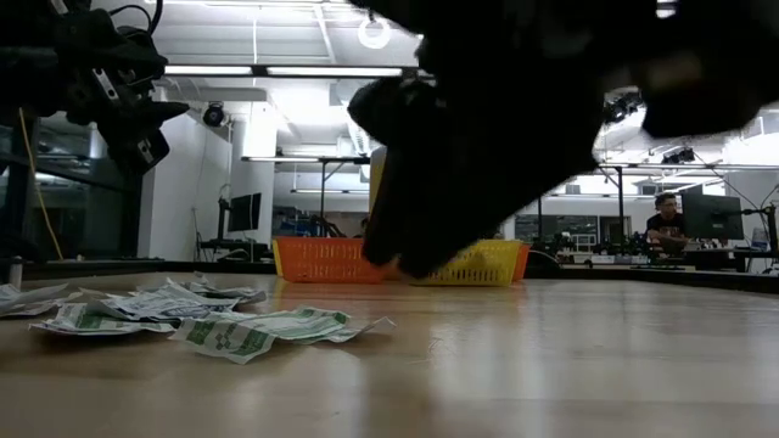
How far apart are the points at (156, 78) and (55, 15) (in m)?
0.12
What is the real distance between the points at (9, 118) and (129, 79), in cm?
12.3
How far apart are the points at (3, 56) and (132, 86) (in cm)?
9.6
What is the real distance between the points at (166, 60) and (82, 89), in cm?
9.0
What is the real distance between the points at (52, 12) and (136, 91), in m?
0.11
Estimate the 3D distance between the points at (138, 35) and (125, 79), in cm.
4.4
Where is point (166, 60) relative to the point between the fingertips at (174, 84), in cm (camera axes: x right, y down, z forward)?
0.0, -1.5, -1.3
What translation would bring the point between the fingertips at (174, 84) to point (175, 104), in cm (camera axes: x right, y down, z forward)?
-0.8, 1.1, 1.7
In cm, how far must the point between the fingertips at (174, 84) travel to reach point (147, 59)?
2.6
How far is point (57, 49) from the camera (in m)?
0.30
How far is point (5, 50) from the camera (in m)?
0.35
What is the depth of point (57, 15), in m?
0.31
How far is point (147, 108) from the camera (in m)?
0.36
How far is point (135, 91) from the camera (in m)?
0.41
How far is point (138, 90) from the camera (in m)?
0.41
